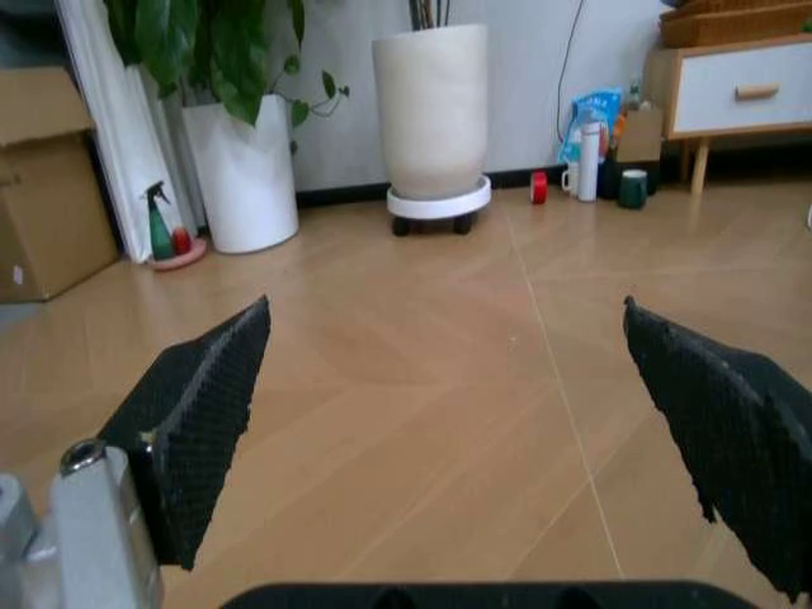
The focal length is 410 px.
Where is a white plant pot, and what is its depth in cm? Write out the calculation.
Pixel: (244, 165)
Opposite edges: (200, 182), (291, 168)
Size in the image = sqrt((291 - 200)^2 + (182 - 168)^2) = 92 px
Actual size ≈ 34.0 cm
Distance from the camera = focal length * actual size / size in the image = 410 * 34.0 / 92 = 151.5 cm
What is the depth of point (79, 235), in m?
1.53
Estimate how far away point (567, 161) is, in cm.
167.6
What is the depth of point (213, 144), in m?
1.46
